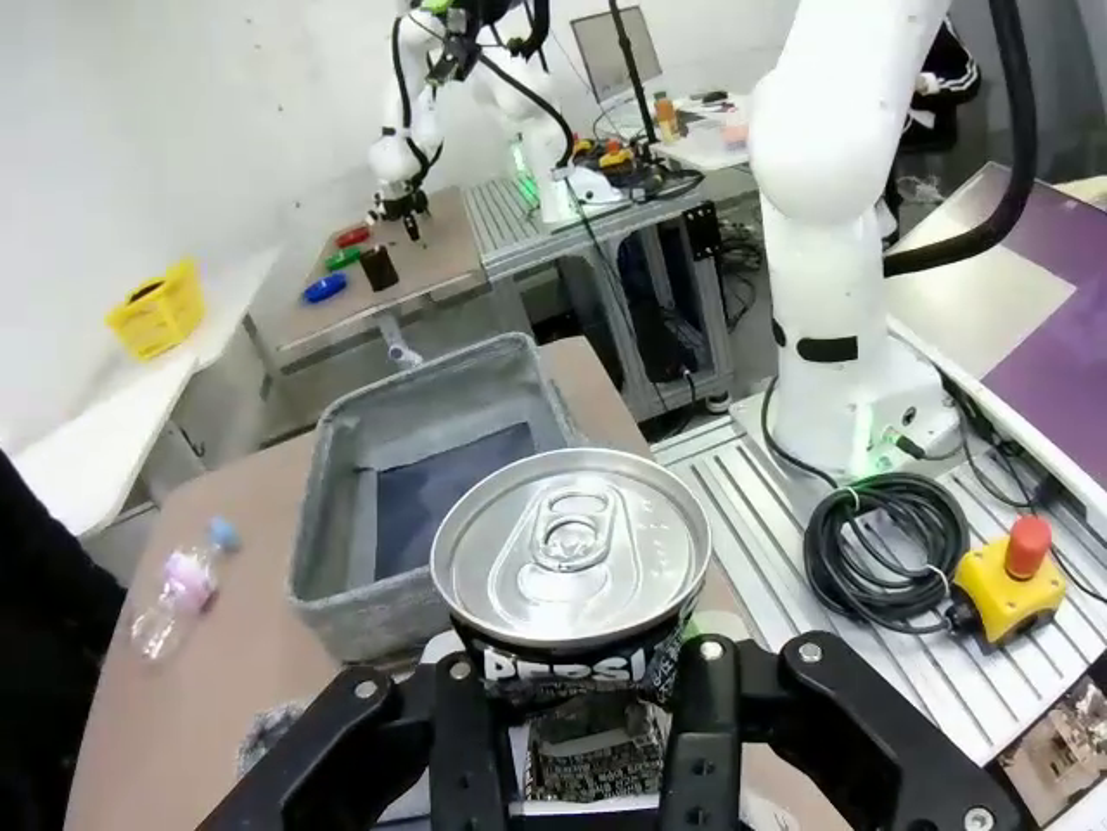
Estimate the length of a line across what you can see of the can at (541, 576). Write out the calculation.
True size ≈ 4.9 cm
Edges: (433, 579), (704, 572)
Size in the image = √((704 − 433)² + (579 − 572)²) = 271 px
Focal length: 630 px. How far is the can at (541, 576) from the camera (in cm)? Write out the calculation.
Depth = focal length × true size ÷ size in the image = 630 × 4.9 ÷ 271 = 11.4 cm
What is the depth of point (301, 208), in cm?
276.2
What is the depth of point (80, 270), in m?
1.819
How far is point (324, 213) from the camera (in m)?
2.805
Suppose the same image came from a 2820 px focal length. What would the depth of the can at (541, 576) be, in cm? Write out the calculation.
Depth = focal length × true size ÷ size in the image = 2820 × 4.9 ÷ 271 = 51.0 cm
